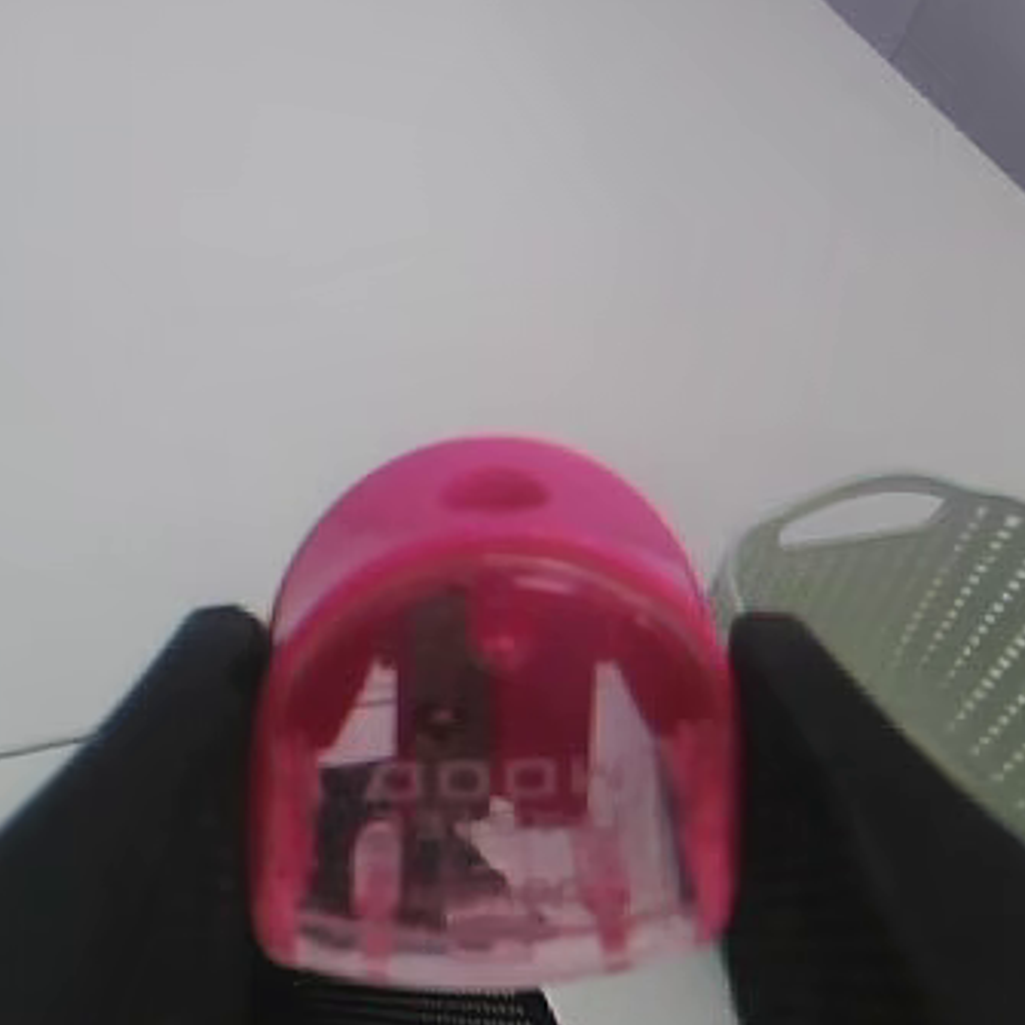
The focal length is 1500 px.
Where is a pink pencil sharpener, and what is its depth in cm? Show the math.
Pixel: (497, 806)
Opposite edges: (492, 442), (492, 986)
Size in the image = 986 − 442 = 544 px
Real size ≈ 4.0 cm
Depth = focal length × real size ÷ size in the image = 1500 × 4.0 ÷ 544 = 11.0 cm
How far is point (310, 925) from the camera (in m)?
0.11
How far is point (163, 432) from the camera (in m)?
0.50
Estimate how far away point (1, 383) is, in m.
0.49
